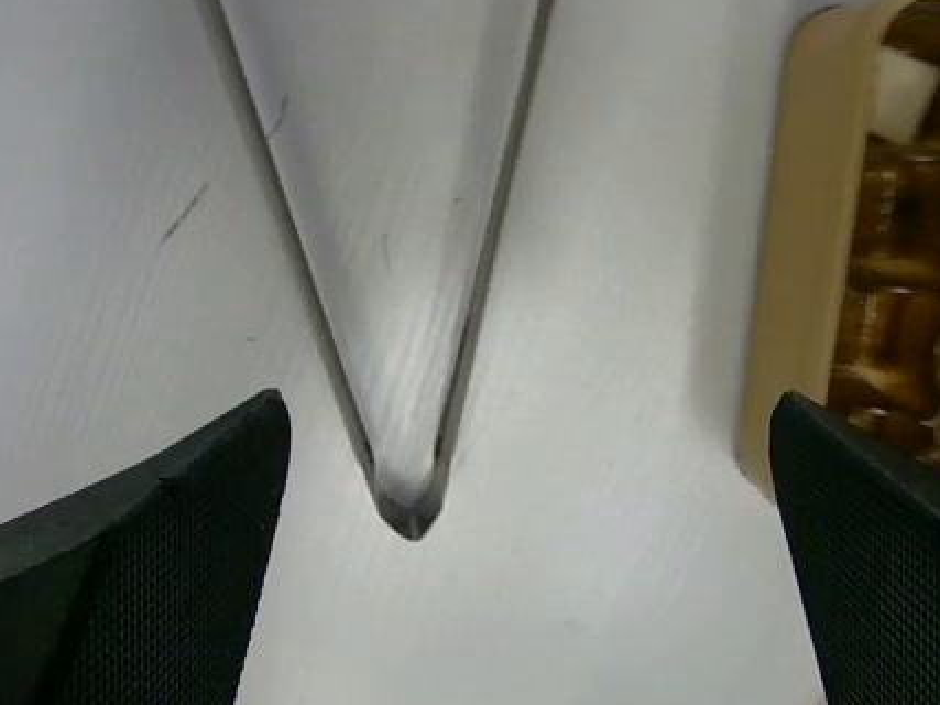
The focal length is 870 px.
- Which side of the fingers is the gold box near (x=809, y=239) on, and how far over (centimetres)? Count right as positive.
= +8.8
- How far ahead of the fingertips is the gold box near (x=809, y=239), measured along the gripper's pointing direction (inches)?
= 4.4
